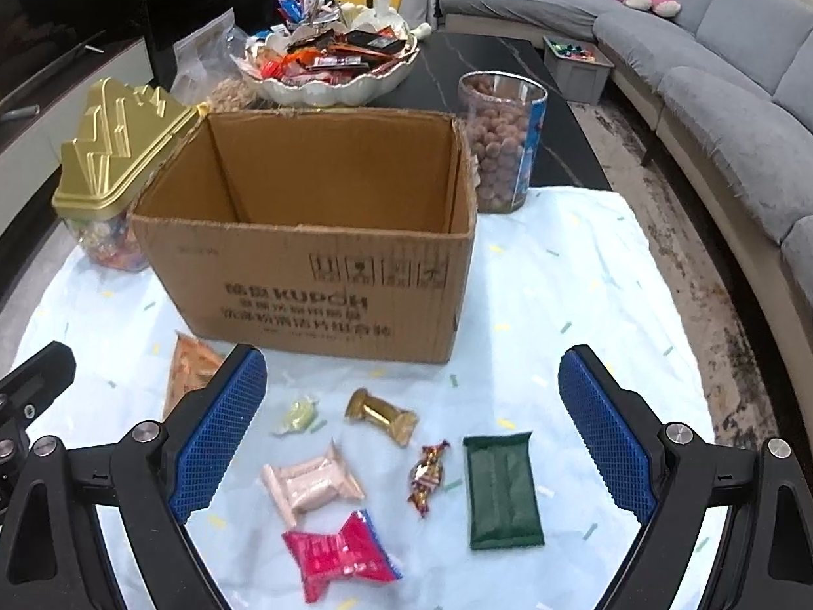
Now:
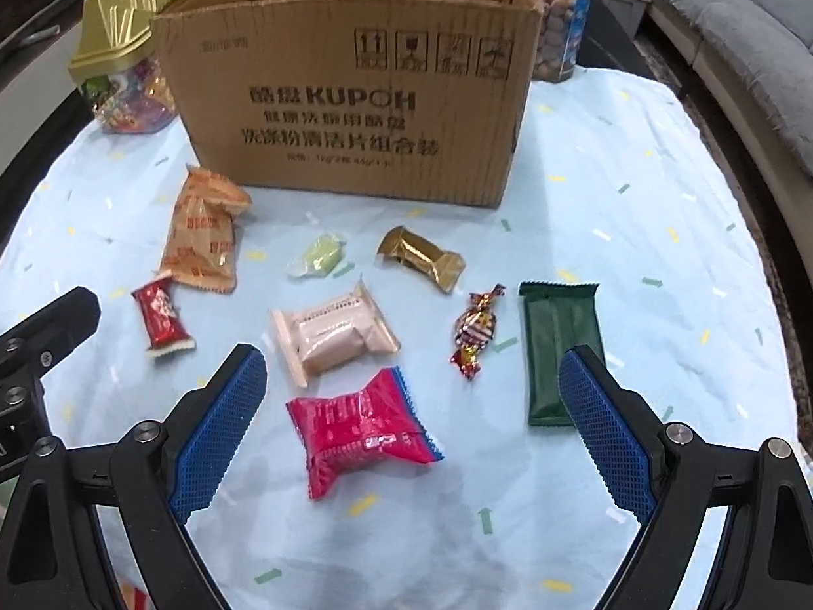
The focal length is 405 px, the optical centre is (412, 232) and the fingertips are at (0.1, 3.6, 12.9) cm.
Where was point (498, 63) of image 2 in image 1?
[436, 277]
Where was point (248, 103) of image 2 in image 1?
[224, 293]
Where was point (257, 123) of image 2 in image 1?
[234, 306]
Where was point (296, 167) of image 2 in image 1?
[272, 336]
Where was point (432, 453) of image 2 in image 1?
[394, 574]
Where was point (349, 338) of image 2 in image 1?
[326, 490]
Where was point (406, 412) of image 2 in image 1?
[373, 545]
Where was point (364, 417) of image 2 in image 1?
[341, 552]
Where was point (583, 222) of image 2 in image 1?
[524, 369]
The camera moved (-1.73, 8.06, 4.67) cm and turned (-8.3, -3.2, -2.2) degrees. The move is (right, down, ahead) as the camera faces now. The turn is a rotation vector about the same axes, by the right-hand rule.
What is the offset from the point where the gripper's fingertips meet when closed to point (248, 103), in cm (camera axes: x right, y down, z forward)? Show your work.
In image 1: (224, 293)
Lens distortion: too large to triangulate
Depth by eye ≈ 23.2 cm
Right of the camera ≈ -10.4 cm
Down from the camera ≈ -8.2 cm
From the fingertips = (right, down, depth) − fingertips = (-10.4, -8.2, 23.2) − (0.1, 3.6, 12.9) = (-10.5, -11.8, 10.3) cm
Would closing now pinch that exact spot? no
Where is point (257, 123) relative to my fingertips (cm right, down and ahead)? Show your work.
In image 1: (234, 306)
Lens distortion: too large to triangulate
Depth by eye ≈ 24.5 cm
Right of the camera ≈ -10.2 cm
Down from the camera ≈ -7.1 cm
From the fingertips = (right, down, depth) − fingertips = (-10.2, -7.1, 24.5) − (0.1, 3.6, 12.9) = (-10.3, -10.7, 11.6) cm
Would closing now pinch that exact spot? no
